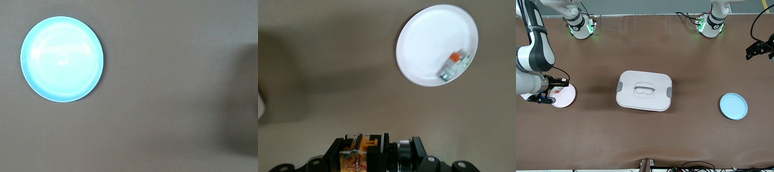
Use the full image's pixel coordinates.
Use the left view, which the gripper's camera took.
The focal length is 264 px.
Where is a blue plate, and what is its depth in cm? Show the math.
Pixel: (63, 59)
Endpoints: (62, 16), (62, 102)
Apparent size = 102 − 16 = 86 px
True size ≈ 18.4 cm
Depth = focal length × true size / apparent size = 264 × 18.4 / 86 = 56.5 cm
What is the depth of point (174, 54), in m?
0.58
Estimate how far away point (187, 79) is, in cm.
59.0
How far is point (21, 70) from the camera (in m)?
0.59
